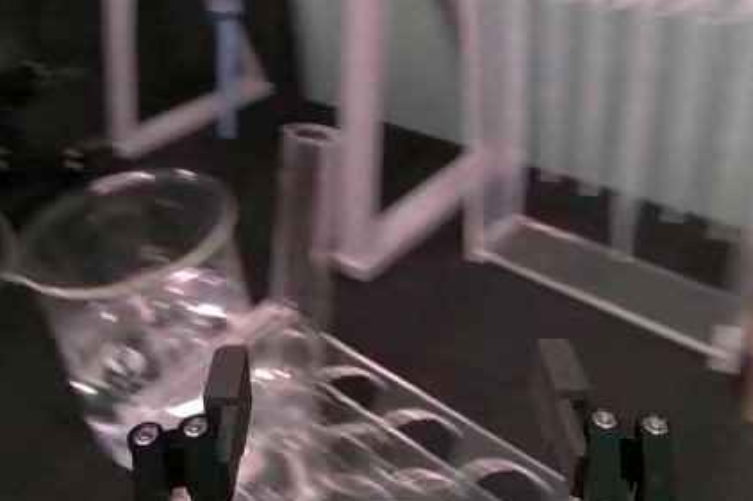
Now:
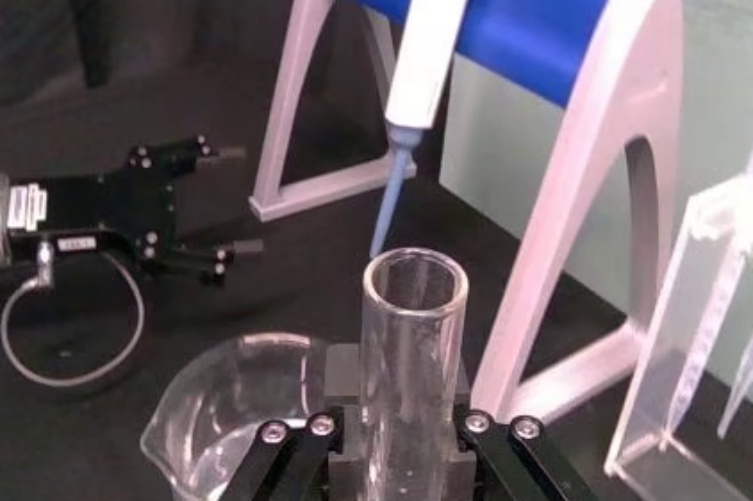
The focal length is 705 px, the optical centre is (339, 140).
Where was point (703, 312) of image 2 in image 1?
[507, 71]
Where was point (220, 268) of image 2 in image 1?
[72, 165]
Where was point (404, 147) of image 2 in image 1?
[225, 16]
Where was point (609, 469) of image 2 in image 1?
[481, 258]
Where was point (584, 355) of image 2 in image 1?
[434, 182]
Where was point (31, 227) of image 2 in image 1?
out of view
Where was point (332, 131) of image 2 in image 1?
[186, 78]
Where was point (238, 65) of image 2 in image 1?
[82, 47]
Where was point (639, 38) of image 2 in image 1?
out of view
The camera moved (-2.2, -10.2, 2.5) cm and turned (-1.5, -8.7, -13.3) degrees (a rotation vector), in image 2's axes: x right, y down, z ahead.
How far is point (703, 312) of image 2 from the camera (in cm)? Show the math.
Same point in image 1: (507, 71)
Lens distortion: small
Corrected for the turn = (507, 71) rotated by (1.5, 8.7, 13.3) degrees = (639, 104)
Parallax in y = 104 - 312 = -208 px
Pixels from centre = 104 - 140 = -36 px
Depth = (focal length · move down - pixels from centre · move ahead) / parallax = (705 · (-10.2) - (-36) · 2.5) / (-208) = (-7191 - (-90)) / (-208) = -7101 / (-208) = 34.1 cm
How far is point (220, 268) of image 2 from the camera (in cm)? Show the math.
Same point in image 1: (72, 165)
Lens distortion: small
Corrected for the turn = (72, 165) rotated by (1.5, 8.7, 13.3) degrees = (191, 99)
Parallax in y = 99 - 268 = -169 px
Pixels from centre = 99 - 140 = -41 px
Depth = (focal length · move down - pixels from centre · move ahead) / parallax = (705 · (-10.2) - (-41) · 2.5) / (-169) = (-7191 - (-102.5)) / (-169) = -7088.5 / (-169) = 41.9 cm
